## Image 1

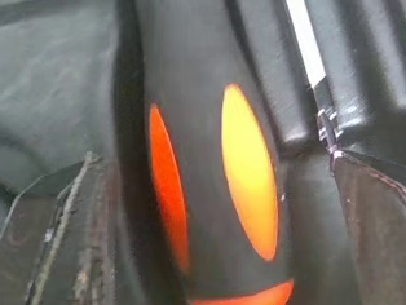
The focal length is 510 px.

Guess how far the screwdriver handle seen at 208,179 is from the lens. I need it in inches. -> 3.8 in
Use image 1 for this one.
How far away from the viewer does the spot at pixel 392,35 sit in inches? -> 4.1 in
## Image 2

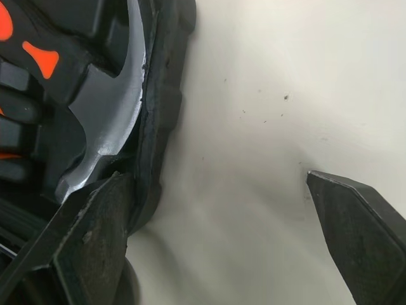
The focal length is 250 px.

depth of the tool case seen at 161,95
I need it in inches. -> 3.6 in
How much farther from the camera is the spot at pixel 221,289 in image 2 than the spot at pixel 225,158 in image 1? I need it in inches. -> 0.9 in
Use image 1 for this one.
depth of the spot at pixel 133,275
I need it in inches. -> 4.0 in
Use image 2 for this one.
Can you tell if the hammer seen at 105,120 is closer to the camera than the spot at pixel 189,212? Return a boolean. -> true
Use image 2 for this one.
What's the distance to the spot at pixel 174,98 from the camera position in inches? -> 4.0 in
